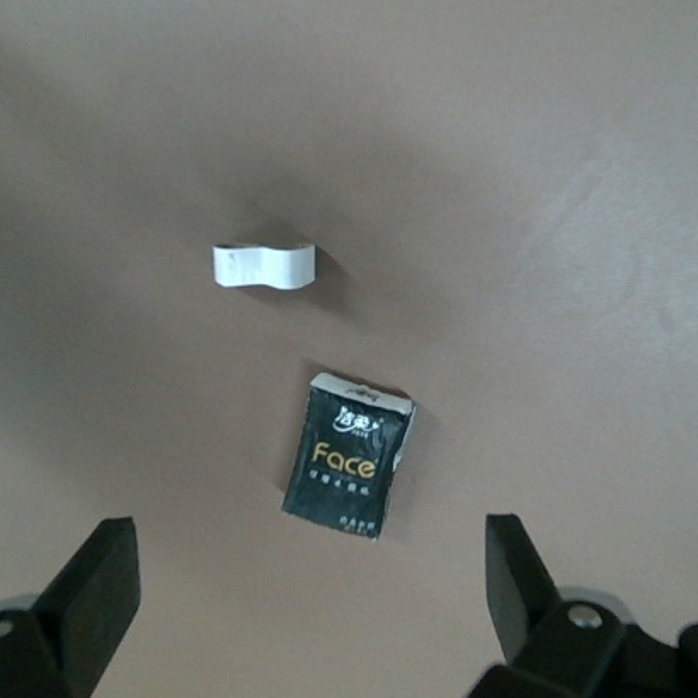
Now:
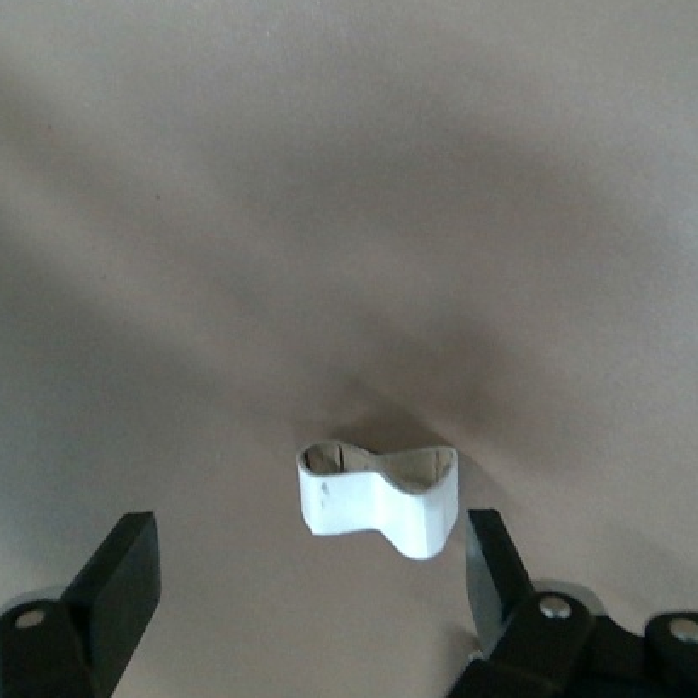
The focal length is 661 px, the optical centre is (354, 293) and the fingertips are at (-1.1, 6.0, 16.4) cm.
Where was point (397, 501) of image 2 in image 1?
[275, 255]
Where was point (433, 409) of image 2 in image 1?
[301, 221]
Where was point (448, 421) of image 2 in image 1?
[310, 227]
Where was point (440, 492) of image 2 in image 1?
[301, 252]
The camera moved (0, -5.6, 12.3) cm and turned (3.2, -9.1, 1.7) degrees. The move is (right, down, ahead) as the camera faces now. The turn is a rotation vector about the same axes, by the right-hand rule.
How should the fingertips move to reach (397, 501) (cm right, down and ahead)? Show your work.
Same point in image 1: (275, 255)
Lens distortion: small
With the camera's turn undone = (275, 255) rotated by (-3.2, 9.1, -1.7) degrees = (380, 293)
Disparity in y = 293 − 501 = -208 px
Pixels from centre = 293 − 293 = 0 px
Depth = (focal length × move down − pixels from centre × move ahead) ÷ disparity = (661 × (-5.6) − 0 × 12.3) ÷ (-208) = (-3701.6 − 0) ÷ (-208) = -3701.6 ÷ (-208) = 17.8 cm
Right of the camera = (x − centre x) × depth ÷ focal length = (397 − 354) × 17.8 ÷ 661 = 1.2 cm
Down from the camera = (y − centre y) × depth ÷ focal length = (501 − 293) × 17.8 ÷ 661 = 5.6 cm
Offset = (right, down, depth) − fingertips = (1.2, 5.6, 17.8) − (-1.1, 6.0, 16.4) = (2.3, -0.4, 1.4) cm
Between the fingers? maybe
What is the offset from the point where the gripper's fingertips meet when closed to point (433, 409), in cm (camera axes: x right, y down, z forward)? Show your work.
Same point in image 1: (301, 221)
Lens distortion: small
With the camera's turn undone = (301, 221) rotated by (-3.2, 9.1, -1.7) degrees = (405, 258)
Disparity in y = 258 − 409 = -151 px
Pixels from centre = 258 − 293 = -35 px
Depth = (focal length × move down − pixels from centre × move ahead) ÷ disparity = (661 × (-5.6) − (-35) × 12.3) ÷ (-151) = (-3701.6 − (-430.5)) ÷ (-151) = -3271.1 ÷ (-151) = 21.7 cm
Right of the camera = (x − centre x) × depth ÷ focal length = (433 − 354) × 21.7 ÷ 661 = 2.6 cm
Down from the camera = (y − centre y) × depth ÷ focal length = (409 − 293) × 21.7 ÷ 661 = 3.8 cm
Offset = (right, down, depth) − fingertips = (2.6, 3.8, 21.7) − (-1.1, 6.0, 16.4) = (3.7, -2.2, 5.3) cm
Between the fingers? no
